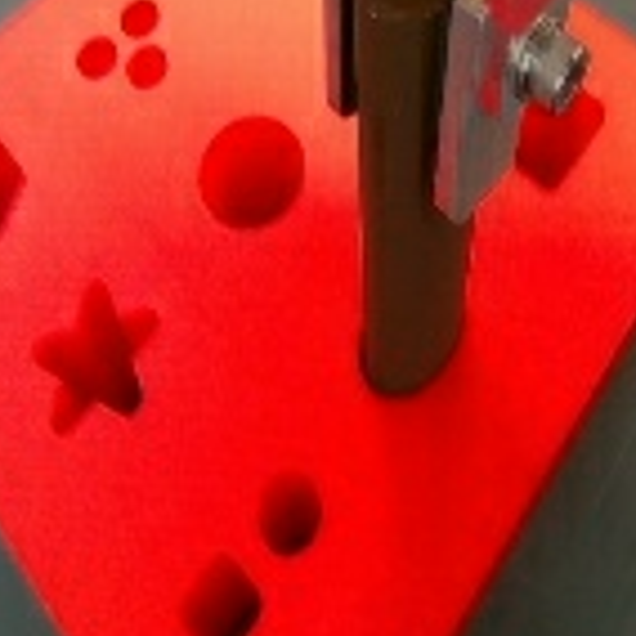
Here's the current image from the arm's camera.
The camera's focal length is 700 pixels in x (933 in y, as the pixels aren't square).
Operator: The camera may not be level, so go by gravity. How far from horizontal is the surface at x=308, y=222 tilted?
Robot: 1°.
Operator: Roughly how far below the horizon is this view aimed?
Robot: 62°.
